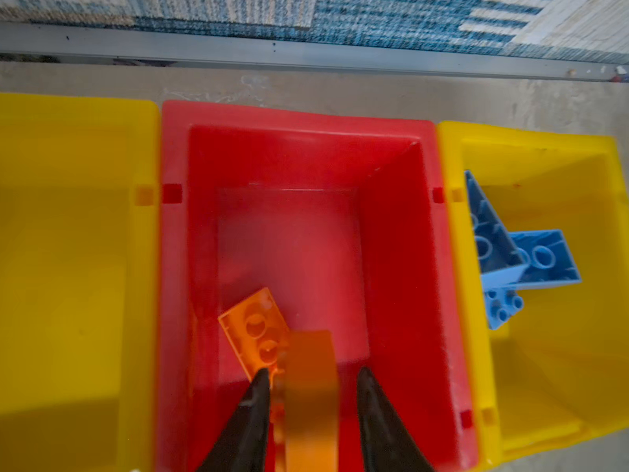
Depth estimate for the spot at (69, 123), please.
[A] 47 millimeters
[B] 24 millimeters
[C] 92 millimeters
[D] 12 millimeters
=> [C]
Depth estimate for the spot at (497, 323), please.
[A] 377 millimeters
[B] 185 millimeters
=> [B]
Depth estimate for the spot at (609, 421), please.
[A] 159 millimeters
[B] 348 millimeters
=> [A]
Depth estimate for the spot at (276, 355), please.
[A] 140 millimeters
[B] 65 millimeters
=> [A]
